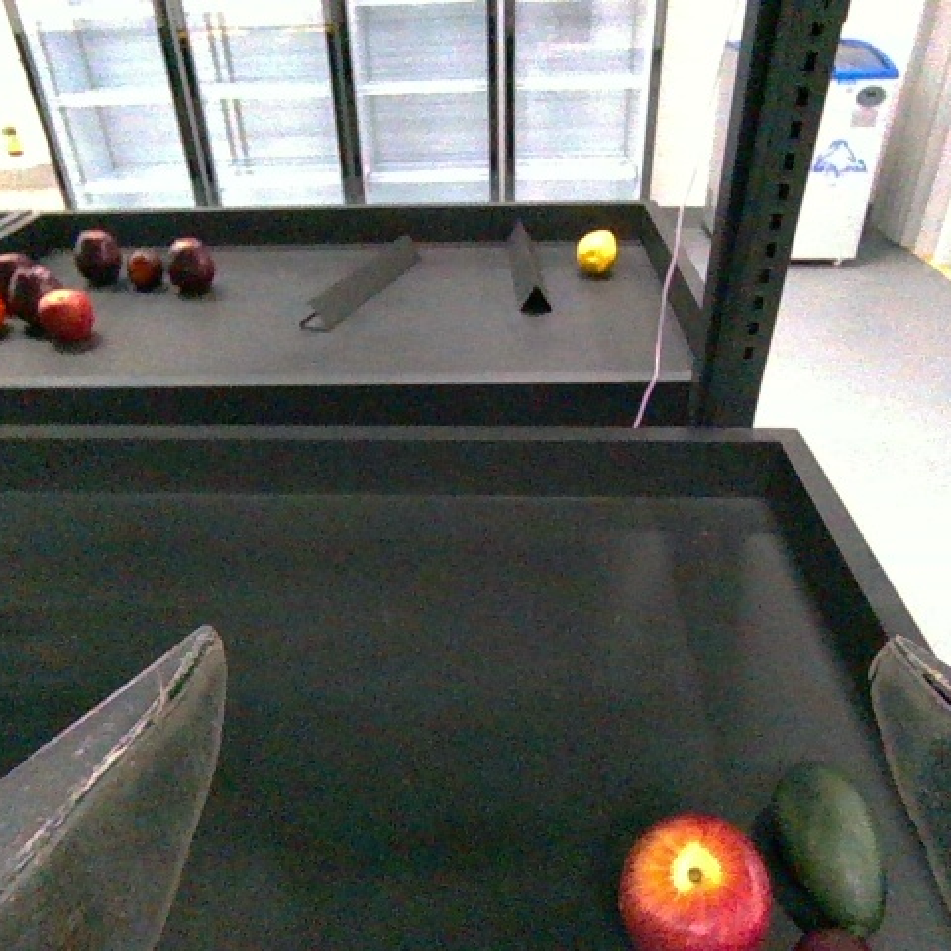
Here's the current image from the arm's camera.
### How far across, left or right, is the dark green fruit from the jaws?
0.185 m to the right.

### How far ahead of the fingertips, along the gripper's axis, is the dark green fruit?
About 0.206 m.

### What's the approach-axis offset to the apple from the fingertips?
About 0.174 m.

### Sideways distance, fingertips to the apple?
0.103 m to the right.

